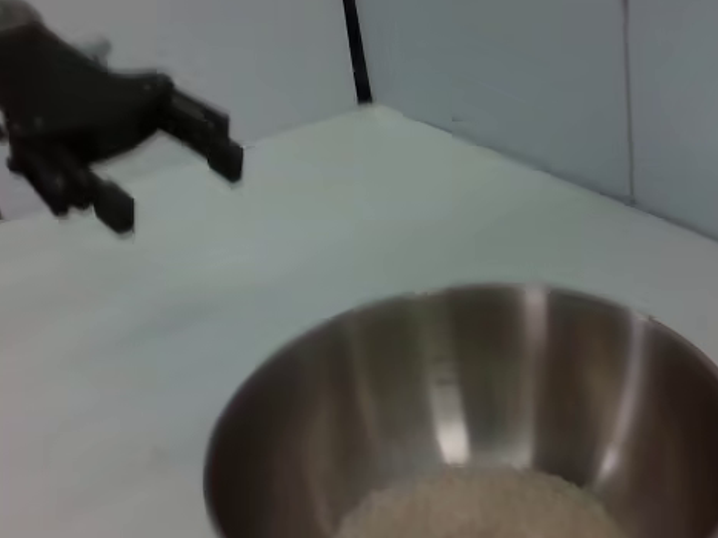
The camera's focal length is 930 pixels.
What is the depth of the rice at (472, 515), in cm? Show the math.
True size ≈ 12.3 cm
Edge pixels: (348, 515), (608, 515)
Size in the image = 608 - 348 = 260 px
Distance from the camera = focal length * true size / size in the image = 930 * 12.3 / 260 = 44.0 cm
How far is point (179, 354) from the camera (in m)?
0.637
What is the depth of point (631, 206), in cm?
73.8
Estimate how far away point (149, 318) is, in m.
0.687
